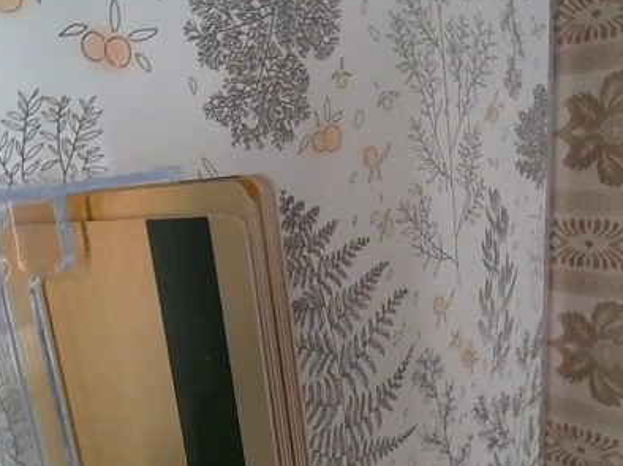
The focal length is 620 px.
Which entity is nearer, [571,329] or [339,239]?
[339,239]

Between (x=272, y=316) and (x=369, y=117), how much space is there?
0.631ft

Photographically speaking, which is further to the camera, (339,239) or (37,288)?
(339,239)

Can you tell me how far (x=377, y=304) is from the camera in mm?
289

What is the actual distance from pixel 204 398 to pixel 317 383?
6.64 inches

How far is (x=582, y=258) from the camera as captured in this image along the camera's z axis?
402 millimetres

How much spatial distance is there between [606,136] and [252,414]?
355 mm

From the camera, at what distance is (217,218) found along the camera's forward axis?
0.098 metres

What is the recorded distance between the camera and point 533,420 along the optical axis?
0.385 m

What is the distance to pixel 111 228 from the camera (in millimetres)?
105

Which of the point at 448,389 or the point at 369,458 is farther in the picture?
the point at 448,389

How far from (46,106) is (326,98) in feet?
0.377

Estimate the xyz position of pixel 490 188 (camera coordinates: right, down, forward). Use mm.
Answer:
(98, -24, 341)

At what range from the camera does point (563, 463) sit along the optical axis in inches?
16.66

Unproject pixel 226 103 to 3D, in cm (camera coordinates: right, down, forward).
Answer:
(-3.1, -4.8, 23.1)

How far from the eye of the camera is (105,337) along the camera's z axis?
0.109 m

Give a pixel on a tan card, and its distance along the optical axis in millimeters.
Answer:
(185,368), 104 millimeters

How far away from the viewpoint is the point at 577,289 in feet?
1.335
